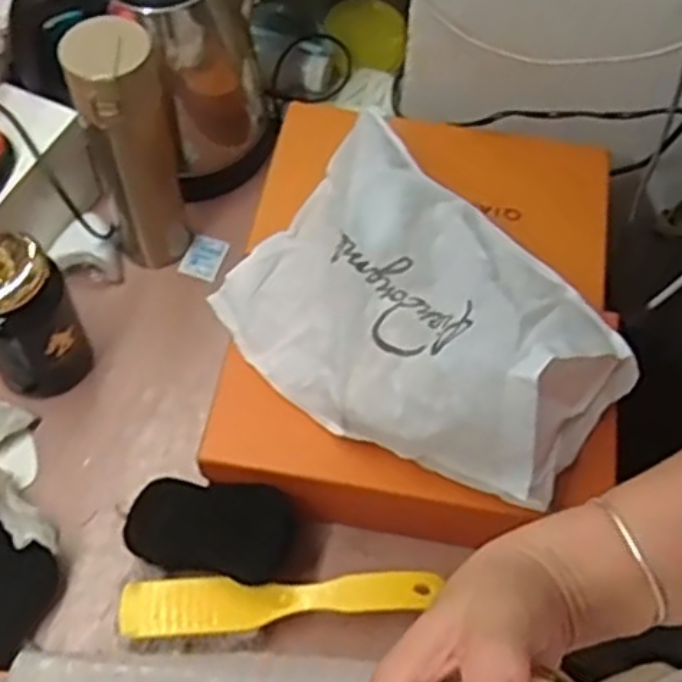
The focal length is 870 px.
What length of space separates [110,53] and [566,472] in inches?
16.76

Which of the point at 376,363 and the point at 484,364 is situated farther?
the point at 376,363

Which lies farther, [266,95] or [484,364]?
[266,95]

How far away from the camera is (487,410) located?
51.3 cm

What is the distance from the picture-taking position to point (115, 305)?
0.777 metres

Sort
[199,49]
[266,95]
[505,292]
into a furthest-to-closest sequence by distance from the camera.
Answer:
[266,95] → [199,49] → [505,292]

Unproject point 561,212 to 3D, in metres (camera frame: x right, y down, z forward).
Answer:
(0.200, -0.117, 0.782)

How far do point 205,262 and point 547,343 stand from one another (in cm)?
38.3

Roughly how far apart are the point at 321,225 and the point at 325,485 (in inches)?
7.57

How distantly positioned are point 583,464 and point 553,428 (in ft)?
0.103

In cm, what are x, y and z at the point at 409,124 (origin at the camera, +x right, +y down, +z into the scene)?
(6.1, -19.5, 77.2)

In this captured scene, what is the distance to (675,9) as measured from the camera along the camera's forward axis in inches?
26.15

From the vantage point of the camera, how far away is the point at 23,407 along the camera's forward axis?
2.371ft

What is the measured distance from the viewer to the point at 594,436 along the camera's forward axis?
2.036 ft

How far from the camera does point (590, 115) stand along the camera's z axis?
0.717m

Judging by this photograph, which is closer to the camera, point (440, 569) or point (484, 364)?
point (484, 364)

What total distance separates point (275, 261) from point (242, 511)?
189 millimetres

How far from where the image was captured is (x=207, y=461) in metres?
0.621

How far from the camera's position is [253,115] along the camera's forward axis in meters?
0.835

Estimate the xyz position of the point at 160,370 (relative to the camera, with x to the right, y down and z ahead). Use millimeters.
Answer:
(-156, 25, 757)

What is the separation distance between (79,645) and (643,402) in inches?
24.01

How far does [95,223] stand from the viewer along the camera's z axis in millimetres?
784

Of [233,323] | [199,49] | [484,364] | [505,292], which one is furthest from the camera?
[199,49]
